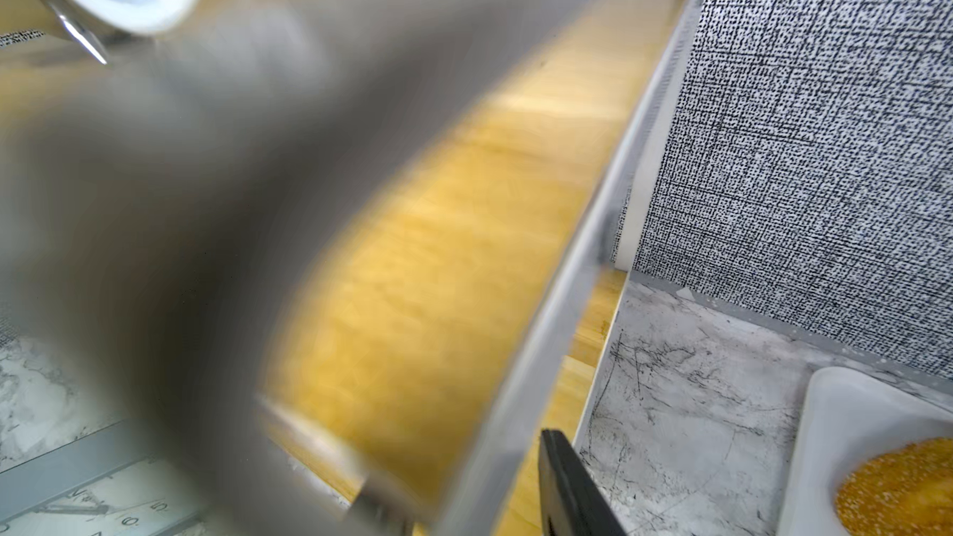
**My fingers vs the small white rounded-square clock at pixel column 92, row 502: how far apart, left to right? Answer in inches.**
11.8 in to the left

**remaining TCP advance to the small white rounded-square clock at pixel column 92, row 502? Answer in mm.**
103 mm

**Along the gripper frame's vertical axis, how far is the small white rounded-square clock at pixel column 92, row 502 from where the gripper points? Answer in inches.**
7.9 in down

